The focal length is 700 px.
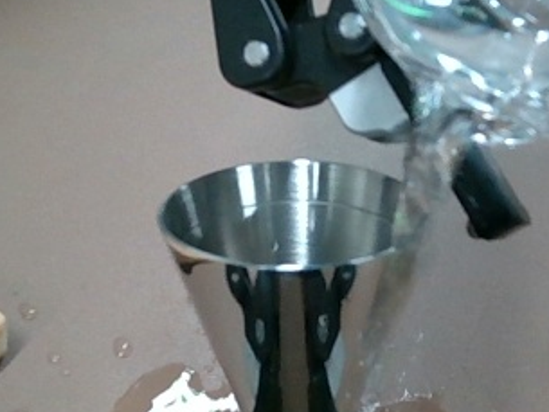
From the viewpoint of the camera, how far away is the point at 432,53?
132 millimetres

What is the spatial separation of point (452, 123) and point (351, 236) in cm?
3.3

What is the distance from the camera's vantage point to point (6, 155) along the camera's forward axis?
0.332m

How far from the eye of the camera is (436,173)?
0.457ft

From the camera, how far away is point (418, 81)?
0.448 feet

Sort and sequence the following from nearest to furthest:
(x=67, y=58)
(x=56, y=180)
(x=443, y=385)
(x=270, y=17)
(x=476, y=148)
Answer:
(x=476, y=148) < (x=270, y=17) < (x=443, y=385) < (x=56, y=180) < (x=67, y=58)

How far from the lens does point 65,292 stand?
0.281 m

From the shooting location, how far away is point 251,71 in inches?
6.44

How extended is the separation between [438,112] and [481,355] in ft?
0.647

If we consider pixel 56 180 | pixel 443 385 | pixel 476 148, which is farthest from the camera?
pixel 56 180

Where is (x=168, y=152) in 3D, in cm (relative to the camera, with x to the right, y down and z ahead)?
(-5.3, -2.8, 36.1)

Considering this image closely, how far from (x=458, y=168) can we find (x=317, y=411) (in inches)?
2.22

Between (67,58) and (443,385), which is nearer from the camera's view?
(443,385)

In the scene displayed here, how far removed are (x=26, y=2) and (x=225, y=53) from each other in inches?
12.62

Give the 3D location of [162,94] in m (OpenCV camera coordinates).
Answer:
(-0.062, -0.063, 0.400)

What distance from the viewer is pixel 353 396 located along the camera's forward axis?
0.142 m

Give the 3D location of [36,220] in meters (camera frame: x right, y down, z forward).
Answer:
(-0.099, 0.006, 0.306)

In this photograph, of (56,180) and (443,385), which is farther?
(56,180)

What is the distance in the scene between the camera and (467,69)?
130 mm

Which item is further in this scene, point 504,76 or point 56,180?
point 56,180

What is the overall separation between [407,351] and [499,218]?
0.161 m

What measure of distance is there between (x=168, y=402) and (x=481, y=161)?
158mm

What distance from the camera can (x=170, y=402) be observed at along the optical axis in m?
0.254
